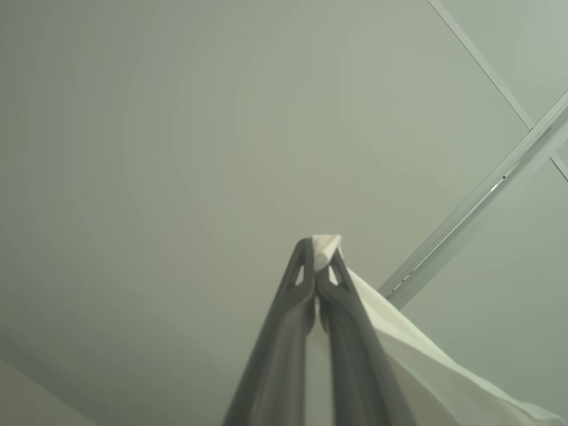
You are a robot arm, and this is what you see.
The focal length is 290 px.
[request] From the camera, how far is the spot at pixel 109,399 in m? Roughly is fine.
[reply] 0.66 m
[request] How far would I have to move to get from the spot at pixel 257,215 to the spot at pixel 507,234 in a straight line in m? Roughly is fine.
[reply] 0.57 m
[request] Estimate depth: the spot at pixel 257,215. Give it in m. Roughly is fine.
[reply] 0.61 m
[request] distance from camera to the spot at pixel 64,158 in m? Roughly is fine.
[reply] 0.60 m
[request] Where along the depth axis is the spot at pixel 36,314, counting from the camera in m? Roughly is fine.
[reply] 0.64 m
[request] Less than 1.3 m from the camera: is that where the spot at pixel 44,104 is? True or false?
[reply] True
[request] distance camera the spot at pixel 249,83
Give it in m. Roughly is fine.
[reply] 0.58 m
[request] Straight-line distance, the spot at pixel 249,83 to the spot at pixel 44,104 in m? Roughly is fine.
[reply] 0.39 m
